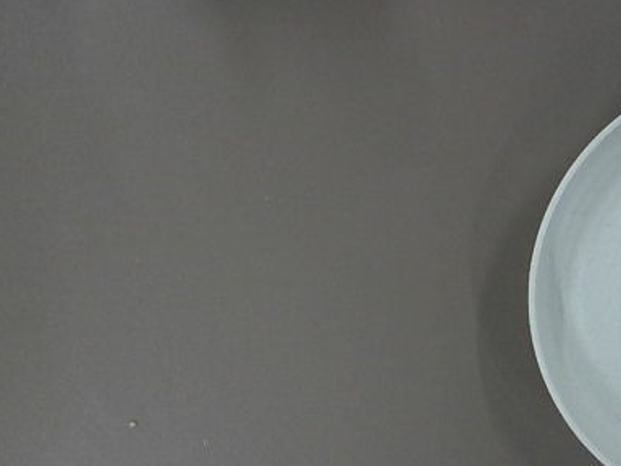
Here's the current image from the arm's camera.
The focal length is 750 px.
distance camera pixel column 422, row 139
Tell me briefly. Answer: Measured from the camera, pixel column 422, row 139 is 34.8 centimetres away.
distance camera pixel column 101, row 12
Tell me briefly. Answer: Measured from the camera, pixel column 101, row 12 is 36.9 centimetres away.
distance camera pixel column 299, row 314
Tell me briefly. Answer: Measured from the camera, pixel column 299, row 314 is 36.3 centimetres away.
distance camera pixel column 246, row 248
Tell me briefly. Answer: Measured from the camera, pixel column 246, row 248 is 36.5 centimetres away.
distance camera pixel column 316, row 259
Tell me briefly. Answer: Measured from the camera, pixel column 316, row 259 is 36.0 centimetres away.
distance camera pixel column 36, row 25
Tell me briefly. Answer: Measured from the camera, pixel column 36, row 25 is 37.5 centimetres away.
